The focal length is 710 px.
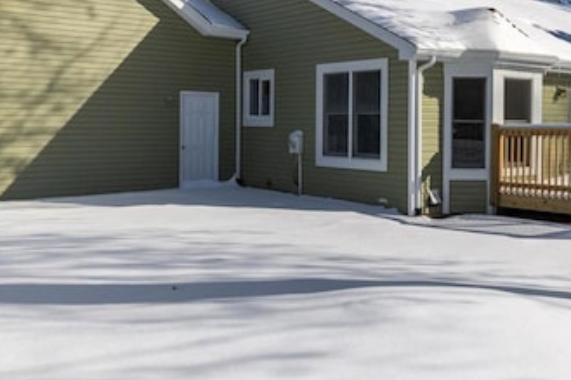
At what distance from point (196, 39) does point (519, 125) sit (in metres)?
6.96

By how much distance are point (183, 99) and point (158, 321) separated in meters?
9.94

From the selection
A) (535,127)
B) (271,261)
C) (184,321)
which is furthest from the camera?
(535,127)

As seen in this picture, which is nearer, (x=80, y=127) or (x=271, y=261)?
(x=271, y=261)

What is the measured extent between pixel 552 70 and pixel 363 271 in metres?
7.95

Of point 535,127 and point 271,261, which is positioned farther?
point 535,127

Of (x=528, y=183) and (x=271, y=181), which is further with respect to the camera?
(x=271, y=181)

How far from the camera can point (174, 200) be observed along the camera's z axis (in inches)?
508

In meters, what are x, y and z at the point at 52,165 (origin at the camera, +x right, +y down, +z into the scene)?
(-4.15, -0.46, 13.33)

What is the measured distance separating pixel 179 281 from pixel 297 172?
7.43 m

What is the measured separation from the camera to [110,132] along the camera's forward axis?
1379cm

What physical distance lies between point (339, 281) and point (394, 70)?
6.01 meters

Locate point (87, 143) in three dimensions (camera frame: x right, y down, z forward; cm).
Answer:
(-363, -89, 1359)

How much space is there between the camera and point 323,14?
12666 mm

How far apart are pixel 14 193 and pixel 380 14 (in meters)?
7.13

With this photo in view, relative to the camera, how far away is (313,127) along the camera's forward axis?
515 inches

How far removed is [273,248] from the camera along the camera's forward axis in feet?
26.0

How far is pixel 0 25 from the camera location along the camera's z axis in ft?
41.3

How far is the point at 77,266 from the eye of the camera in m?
7.04

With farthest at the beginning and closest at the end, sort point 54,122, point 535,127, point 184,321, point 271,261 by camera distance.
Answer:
point 54,122 → point 535,127 → point 271,261 → point 184,321

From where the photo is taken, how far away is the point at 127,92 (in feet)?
45.5

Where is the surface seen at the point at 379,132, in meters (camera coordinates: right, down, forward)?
(1.57, -0.96, 11.74)

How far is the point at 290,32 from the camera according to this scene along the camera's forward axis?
1357 cm
